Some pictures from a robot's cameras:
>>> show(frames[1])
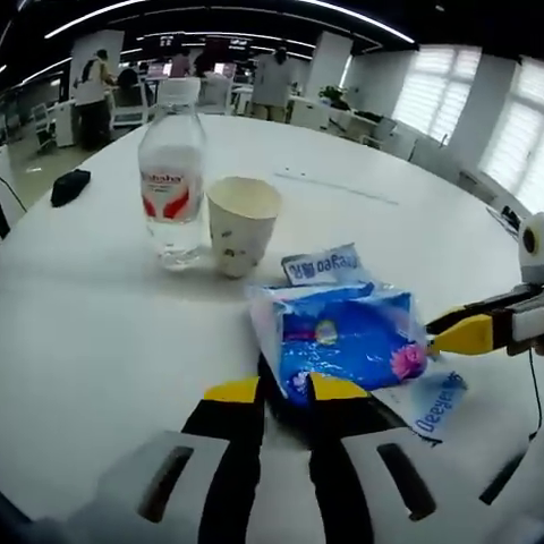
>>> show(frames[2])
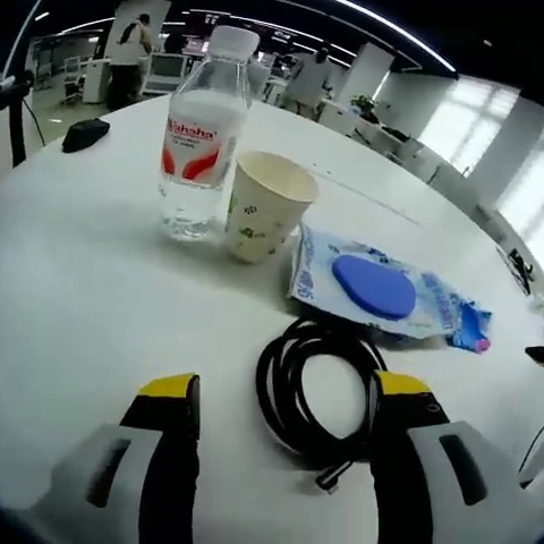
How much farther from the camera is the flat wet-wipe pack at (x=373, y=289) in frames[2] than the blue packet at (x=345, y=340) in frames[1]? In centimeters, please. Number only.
6
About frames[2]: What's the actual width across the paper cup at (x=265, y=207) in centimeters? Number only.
6
